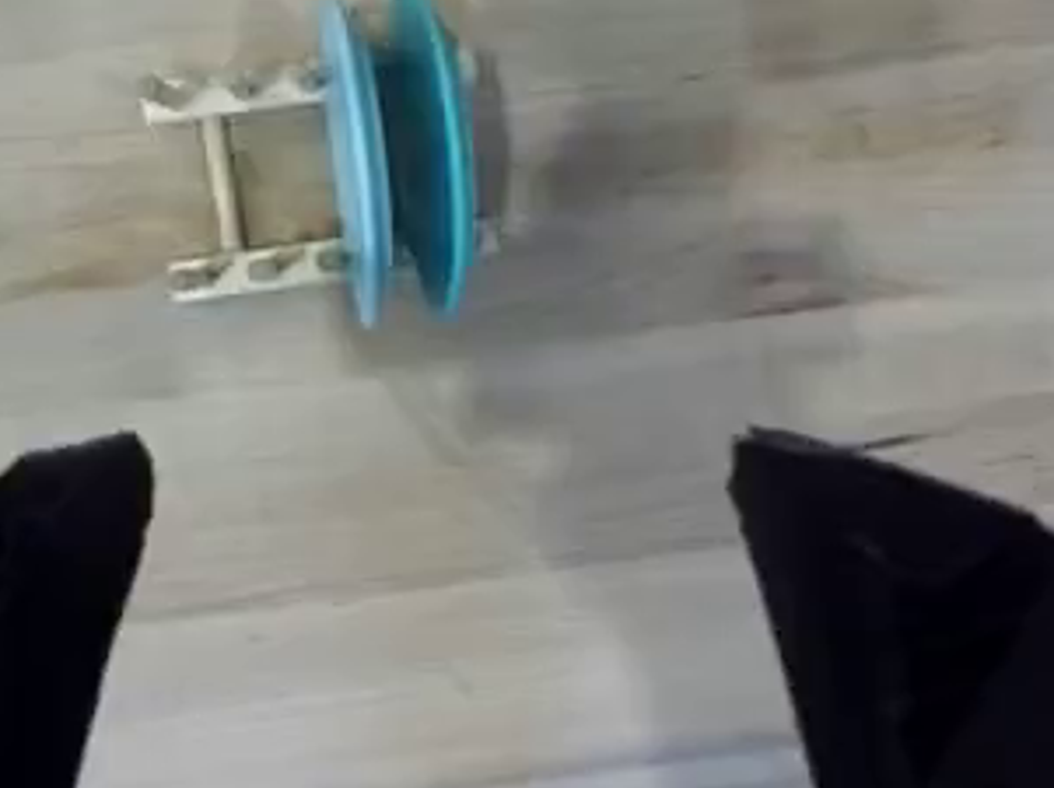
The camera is 504 mm above the table.
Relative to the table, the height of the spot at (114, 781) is 0 mm.
